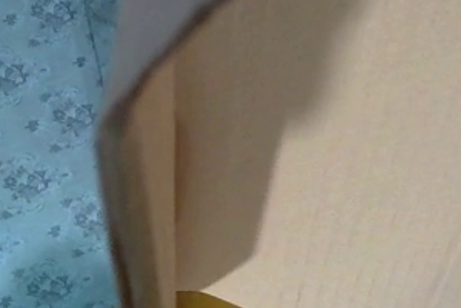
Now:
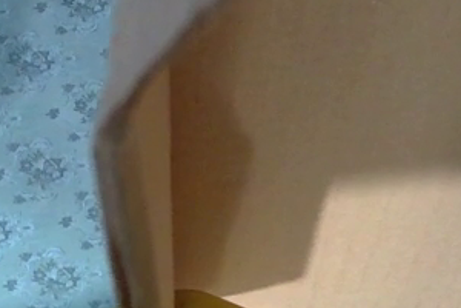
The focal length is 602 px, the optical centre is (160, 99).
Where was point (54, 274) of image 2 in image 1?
out of view
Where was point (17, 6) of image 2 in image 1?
out of view
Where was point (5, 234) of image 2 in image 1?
out of view
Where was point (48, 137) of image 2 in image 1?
out of view
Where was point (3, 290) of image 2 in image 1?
out of view
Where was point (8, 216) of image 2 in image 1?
out of view
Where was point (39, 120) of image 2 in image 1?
out of view
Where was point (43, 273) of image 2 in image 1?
out of view
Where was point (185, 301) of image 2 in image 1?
on the gripper
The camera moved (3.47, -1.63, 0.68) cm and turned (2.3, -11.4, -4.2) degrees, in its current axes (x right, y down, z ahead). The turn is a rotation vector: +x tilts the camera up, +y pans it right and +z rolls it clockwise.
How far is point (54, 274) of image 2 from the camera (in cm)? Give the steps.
In image 1: out of view, so can't triangulate
Depth ≈ 63.6 cm
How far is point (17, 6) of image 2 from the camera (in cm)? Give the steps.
In image 1: out of view, so can't triangulate
Depth ≈ 65.3 cm
